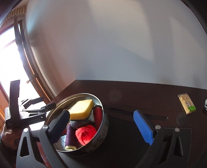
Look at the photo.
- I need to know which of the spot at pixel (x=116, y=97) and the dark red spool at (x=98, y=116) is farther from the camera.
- the spot at pixel (x=116, y=97)
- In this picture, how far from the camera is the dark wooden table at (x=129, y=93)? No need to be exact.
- 364 millimeters
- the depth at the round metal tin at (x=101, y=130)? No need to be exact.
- 188 millimeters
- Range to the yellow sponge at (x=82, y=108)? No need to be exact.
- 238 millimeters
